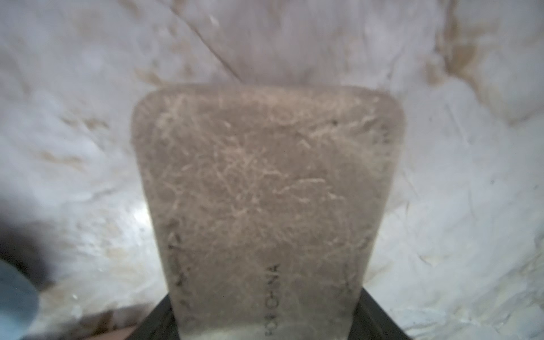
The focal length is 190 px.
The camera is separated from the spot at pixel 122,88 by 7 cm.
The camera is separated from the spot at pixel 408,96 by 9 cm.
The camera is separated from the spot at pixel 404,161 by 10 cm.
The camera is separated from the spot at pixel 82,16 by 6 cm.
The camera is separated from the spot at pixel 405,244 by 13 cm.
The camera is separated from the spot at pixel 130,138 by 8 cm.
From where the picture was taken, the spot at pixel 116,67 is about 7 cm away.
